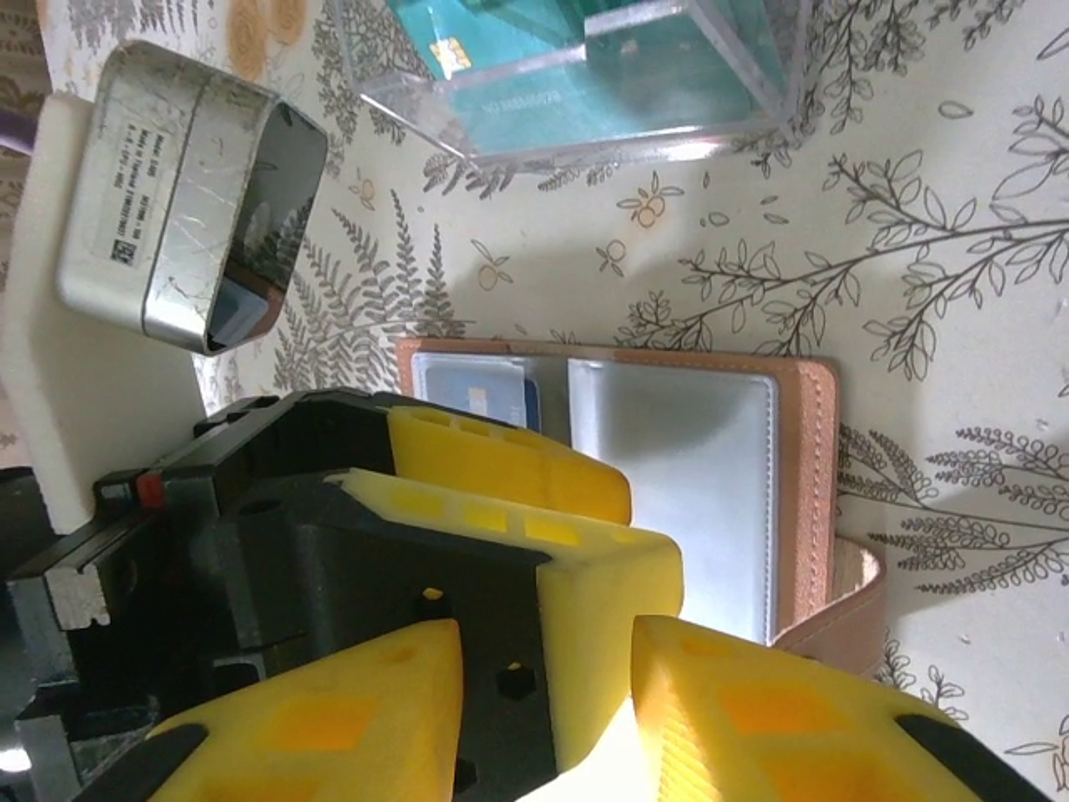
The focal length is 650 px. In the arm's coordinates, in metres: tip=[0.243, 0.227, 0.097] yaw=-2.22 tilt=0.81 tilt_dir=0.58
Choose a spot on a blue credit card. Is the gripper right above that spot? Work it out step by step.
Blue credit card: at (501, 398)
Going straight down, the gripper lands at: (549, 648)
Gap right in the image ≈ -0.088 m
Gap up in the image ≈ 0.016 m
Image right, in the arm's axes = (cos(yaw), sin(yaw)) = (cos(-2.22), sin(-2.22)) = (-0.605, -0.797)
Image up, in the arm's axes = (-sin(yaw), cos(yaw)) = (0.797, -0.605)
Move = gap right × image right + gap up × image up = -0.088 × (-0.605, -0.797) + 0.016 × (0.797, -0.605) = (0.066, 0.060) m
Goal = tip + move = (0.243, 0.227) + (0.066, 0.060) = (0.309, 0.287) m
Distance to move = √(0.066² + 0.060²) = 0.089 m
Lined up (within 0.02 m)? 0.089 ≥ 0.02, so no
